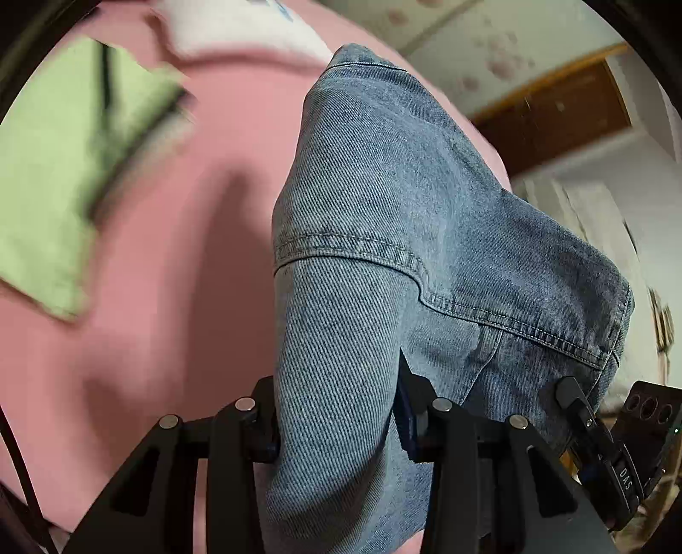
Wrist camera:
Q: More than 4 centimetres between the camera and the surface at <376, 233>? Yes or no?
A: yes
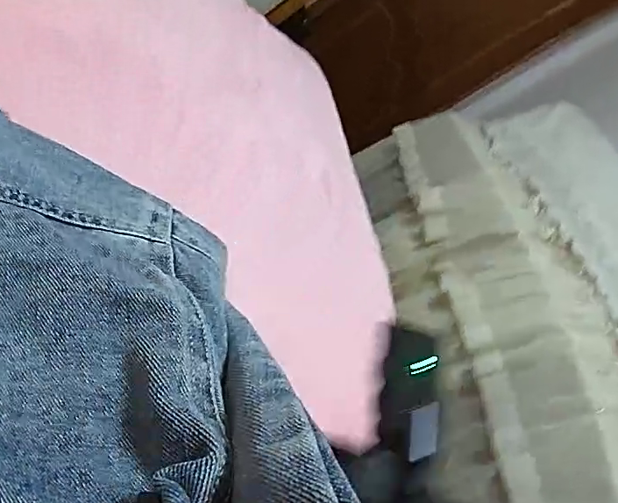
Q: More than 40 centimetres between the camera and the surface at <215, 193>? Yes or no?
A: yes
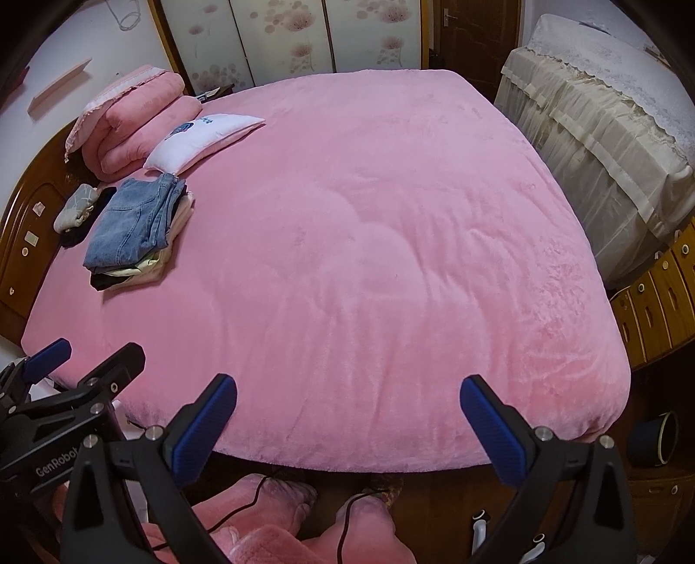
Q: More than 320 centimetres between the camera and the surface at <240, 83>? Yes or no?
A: no
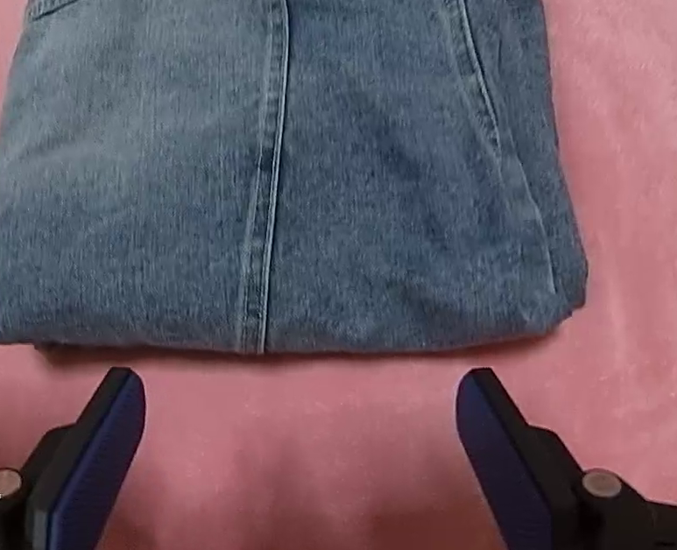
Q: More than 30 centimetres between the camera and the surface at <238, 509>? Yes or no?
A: no
